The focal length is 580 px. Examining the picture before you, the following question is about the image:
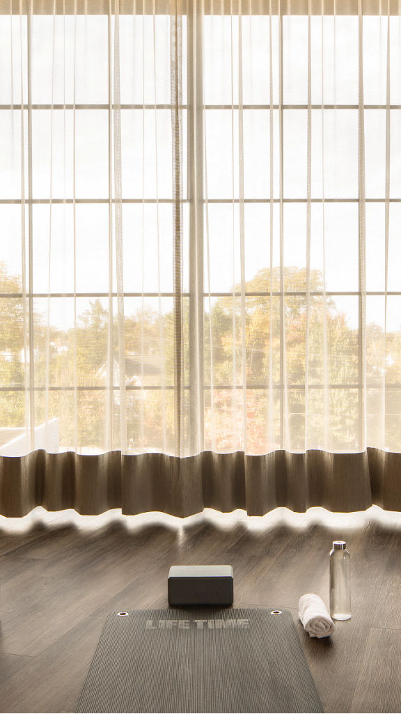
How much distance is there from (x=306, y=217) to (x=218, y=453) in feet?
4.02

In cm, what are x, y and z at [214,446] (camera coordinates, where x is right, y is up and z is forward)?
(7, -44, 287)

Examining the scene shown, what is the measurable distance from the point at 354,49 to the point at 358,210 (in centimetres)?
76

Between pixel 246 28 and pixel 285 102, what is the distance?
388 millimetres

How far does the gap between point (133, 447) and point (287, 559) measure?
92 cm

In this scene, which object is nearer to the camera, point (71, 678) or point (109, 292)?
point (71, 678)

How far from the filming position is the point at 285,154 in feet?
9.25

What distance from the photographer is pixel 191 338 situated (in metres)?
2.85

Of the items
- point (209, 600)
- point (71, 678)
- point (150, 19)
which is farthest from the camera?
point (150, 19)

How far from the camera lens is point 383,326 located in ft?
9.36

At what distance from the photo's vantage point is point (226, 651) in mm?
1649

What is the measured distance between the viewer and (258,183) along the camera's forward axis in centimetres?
282

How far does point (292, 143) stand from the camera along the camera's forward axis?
9.23ft

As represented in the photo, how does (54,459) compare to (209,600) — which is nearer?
(209,600)

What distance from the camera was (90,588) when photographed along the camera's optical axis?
212 cm

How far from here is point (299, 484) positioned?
2.82 metres

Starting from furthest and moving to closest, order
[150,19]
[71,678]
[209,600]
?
[150,19], [209,600], [71,678]

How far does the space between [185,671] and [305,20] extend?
278cm

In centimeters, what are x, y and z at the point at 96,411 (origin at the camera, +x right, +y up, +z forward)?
(-51, -27, 287)

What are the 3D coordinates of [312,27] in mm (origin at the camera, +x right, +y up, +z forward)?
(536, 1571, 2787)

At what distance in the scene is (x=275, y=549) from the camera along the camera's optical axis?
250cm

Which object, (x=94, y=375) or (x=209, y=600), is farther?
(x=94, y=375)

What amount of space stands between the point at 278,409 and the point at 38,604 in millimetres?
1414
